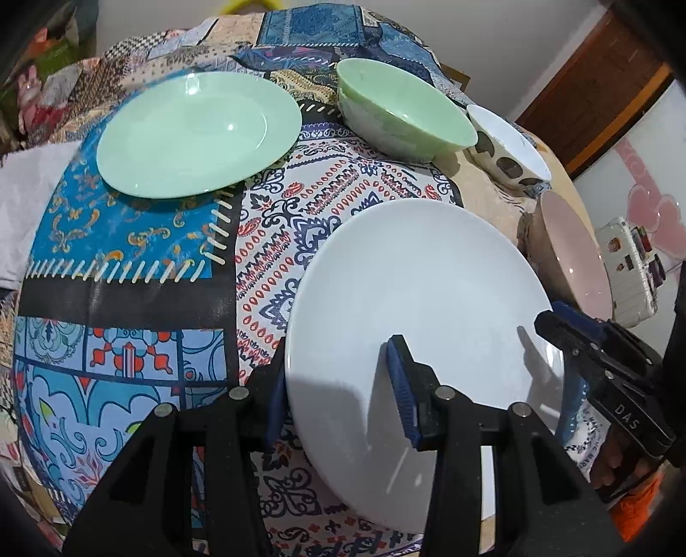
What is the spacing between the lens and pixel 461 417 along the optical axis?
64mm

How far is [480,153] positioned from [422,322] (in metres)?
0.233

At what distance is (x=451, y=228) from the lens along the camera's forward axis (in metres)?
0.159

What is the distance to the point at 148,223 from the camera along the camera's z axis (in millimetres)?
132

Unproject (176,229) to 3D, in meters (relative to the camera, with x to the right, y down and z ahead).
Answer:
(-0.103, -0.029, 0.137)

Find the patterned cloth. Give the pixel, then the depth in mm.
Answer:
(129, 240), 124 mm

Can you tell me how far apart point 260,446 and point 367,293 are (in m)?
0.083

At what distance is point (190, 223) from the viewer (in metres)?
0.142

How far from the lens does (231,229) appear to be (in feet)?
0.487

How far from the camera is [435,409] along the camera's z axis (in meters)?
0.072

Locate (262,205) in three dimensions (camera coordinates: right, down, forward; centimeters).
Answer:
(-5.3, -4.6, 16.1)

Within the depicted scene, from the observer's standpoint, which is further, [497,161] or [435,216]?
[497,161]

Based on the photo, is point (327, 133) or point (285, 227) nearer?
point (285, 227)

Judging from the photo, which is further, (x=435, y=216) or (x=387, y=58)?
(x=387, y=58)

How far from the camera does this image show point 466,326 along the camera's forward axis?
0.146 meters

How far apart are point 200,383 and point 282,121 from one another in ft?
0.675

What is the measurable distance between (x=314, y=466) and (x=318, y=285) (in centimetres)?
7.5

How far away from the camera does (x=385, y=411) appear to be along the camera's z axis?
0.347 ft
